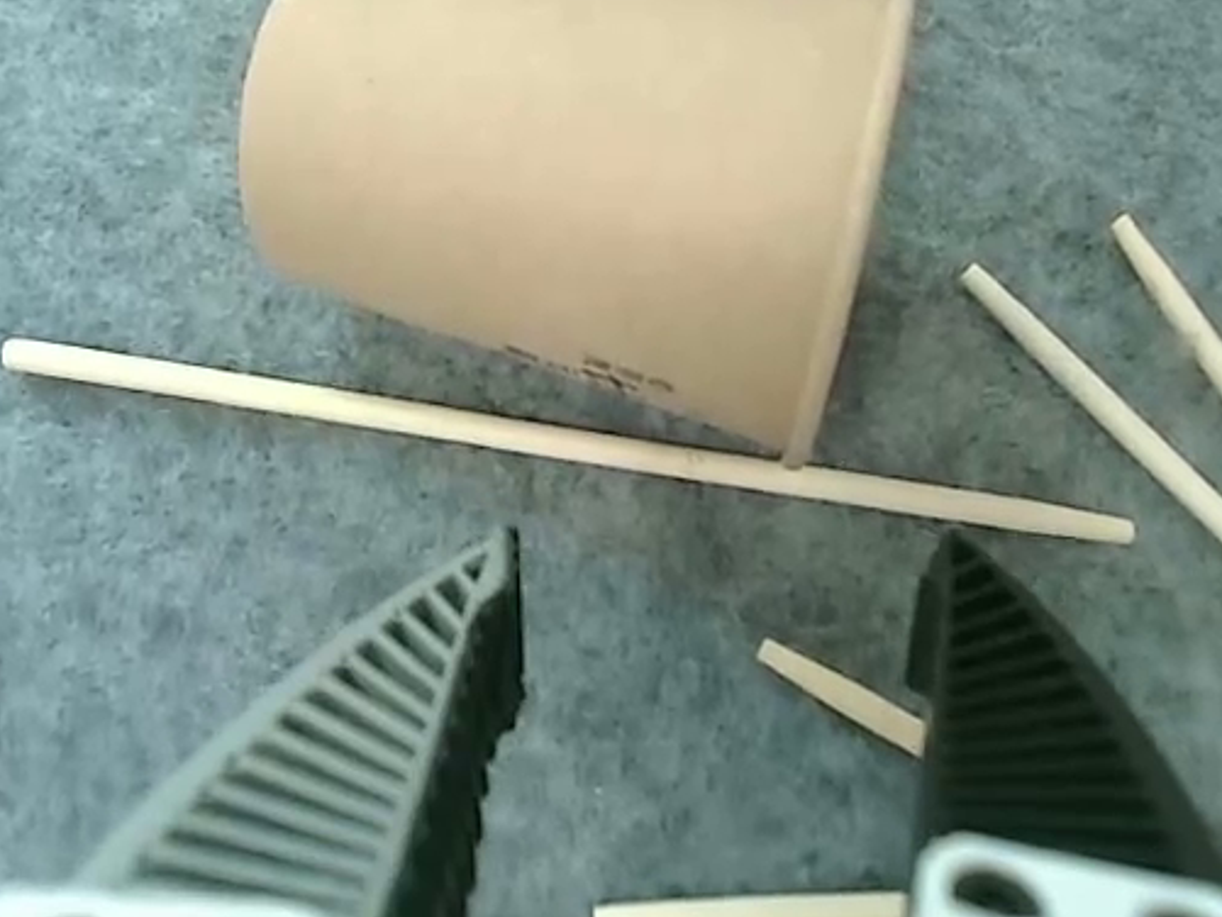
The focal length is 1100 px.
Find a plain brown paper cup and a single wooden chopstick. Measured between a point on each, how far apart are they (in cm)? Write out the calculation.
Plain brown paper cup: pixel (576, 198), depth ≈ 13.1 cm
Single wooden chopstick: pixel (552, 435), depth ≈ 17.9 cm
Offset in the image plane ≈ 3.1 cm
Depth offset = 17.9 - 13.1 = 4.8 cm
Total distance = √(offset in the image plane² + depth offset²) = √(3.1² + 4.8²) = 5.7 cm
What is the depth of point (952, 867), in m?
0.08
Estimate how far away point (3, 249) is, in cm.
18.6
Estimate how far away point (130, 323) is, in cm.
18.4
